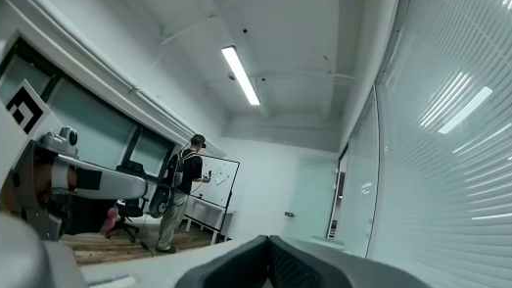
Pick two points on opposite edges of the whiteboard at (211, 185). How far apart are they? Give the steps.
True size ≈ 90.7 cm
Endpoints: (207, 201), (220, 159)
Size in pixels = √((220 − 207)² + (201 − 159)²) = 44 px
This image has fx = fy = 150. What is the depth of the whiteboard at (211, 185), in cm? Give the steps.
Depth = focal length × true size / size in pixels = 150 × 90.7 / 44 = 309.2 cm
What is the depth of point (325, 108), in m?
3.234
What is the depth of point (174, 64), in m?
2.355
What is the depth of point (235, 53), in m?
1.761
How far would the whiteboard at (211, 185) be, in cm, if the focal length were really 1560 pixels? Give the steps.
Depth = focal length × true size / size in pixels = 1560 × 90.7 / 44 = 3215.7 cm
